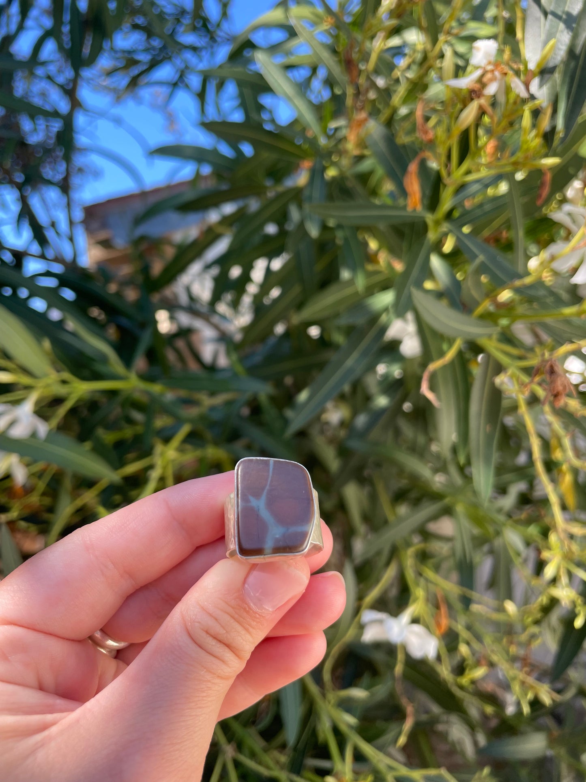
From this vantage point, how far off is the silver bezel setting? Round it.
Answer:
Estimated at 16 centimeters.
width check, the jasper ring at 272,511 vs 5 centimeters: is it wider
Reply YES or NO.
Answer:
NO
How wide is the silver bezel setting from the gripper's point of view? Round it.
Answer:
2 centimeters
